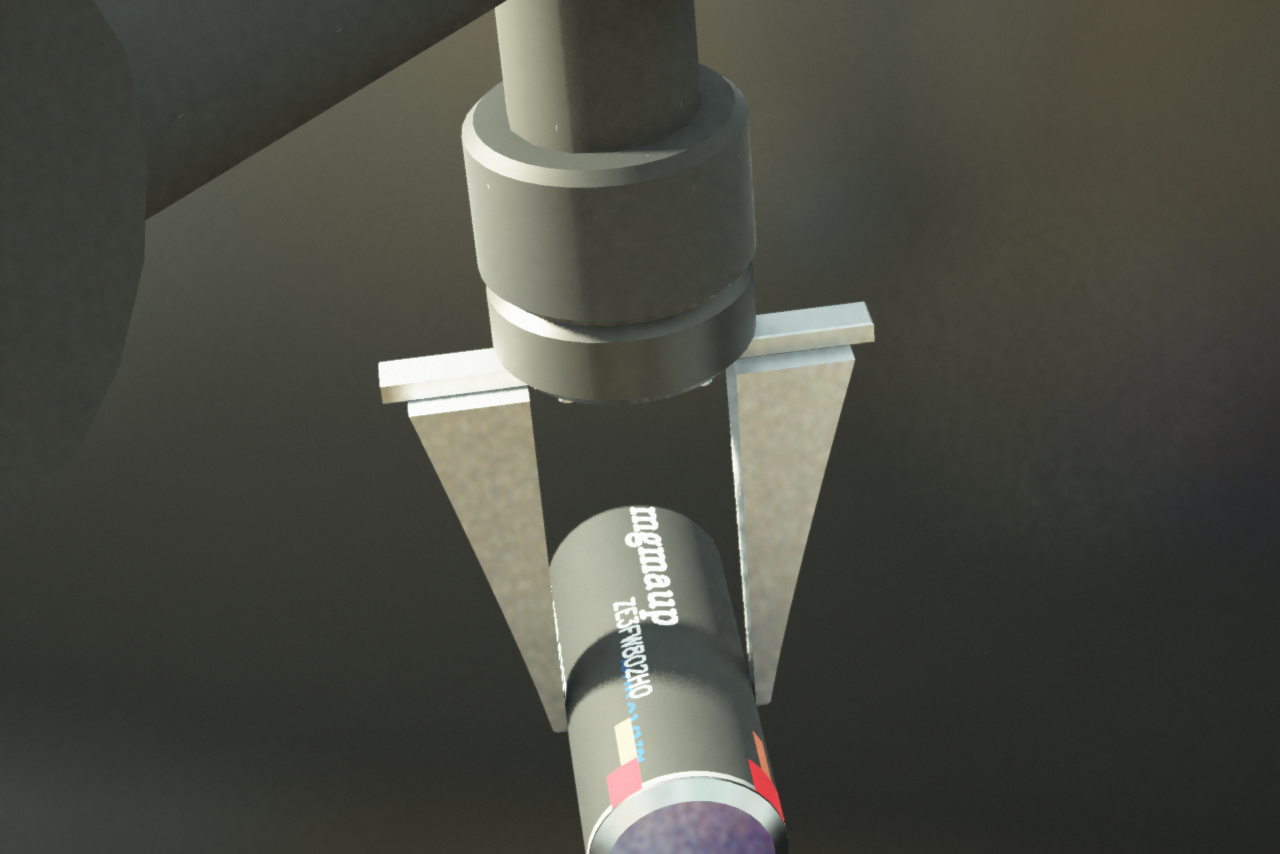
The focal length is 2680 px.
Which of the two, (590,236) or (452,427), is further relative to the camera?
(452,427)

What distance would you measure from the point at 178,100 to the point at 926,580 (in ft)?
2.065

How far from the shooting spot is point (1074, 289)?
35.42 inches

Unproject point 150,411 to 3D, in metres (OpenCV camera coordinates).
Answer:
(-0.183, -0.006, 1.002)

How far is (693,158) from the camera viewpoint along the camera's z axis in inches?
24.87

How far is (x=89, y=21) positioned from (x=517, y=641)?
0.432 metres

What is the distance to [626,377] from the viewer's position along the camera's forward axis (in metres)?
0.656

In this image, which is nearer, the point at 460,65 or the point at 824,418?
the point at 824,418

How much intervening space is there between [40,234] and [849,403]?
647 millimetres

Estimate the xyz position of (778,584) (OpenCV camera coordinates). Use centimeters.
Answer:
(3.8, 4.3, 72.7)

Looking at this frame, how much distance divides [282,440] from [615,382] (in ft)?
1.185

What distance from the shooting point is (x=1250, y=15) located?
0.846 meters

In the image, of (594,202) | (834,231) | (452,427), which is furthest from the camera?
(834,231)

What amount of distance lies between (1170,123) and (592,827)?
12.65 inches

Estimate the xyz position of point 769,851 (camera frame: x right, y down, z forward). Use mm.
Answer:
(34, 111, 700)

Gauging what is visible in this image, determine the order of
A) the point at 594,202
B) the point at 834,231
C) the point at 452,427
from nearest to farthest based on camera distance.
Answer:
the point at 594,202 < the point at 452,427 < the point at 834,231

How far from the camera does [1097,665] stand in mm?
961

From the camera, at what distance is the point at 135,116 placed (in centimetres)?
32.4

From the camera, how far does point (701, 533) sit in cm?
79.7

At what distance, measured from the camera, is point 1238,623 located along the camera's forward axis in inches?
37.04

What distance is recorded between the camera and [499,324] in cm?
66.9

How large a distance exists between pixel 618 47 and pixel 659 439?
1.155 ft
